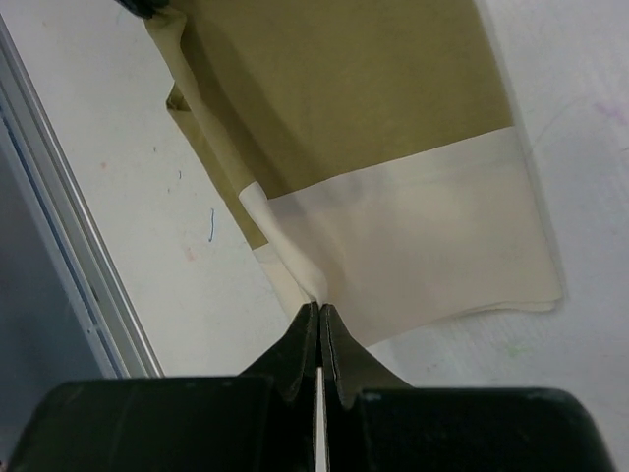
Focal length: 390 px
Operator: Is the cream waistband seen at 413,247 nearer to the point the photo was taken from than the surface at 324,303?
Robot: No
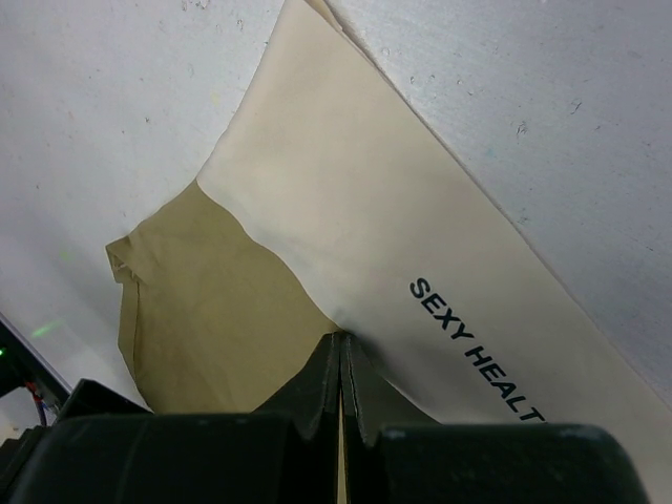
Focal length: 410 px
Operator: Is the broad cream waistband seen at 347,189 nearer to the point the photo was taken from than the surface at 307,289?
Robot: Yes
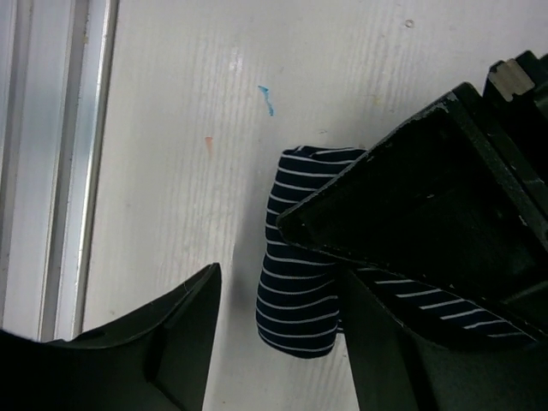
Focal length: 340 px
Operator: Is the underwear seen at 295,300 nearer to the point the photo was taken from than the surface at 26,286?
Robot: Yes
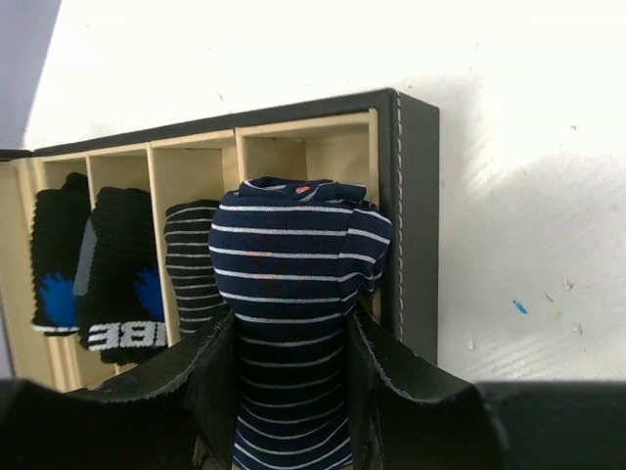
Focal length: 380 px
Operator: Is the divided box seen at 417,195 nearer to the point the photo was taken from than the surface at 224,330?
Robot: No
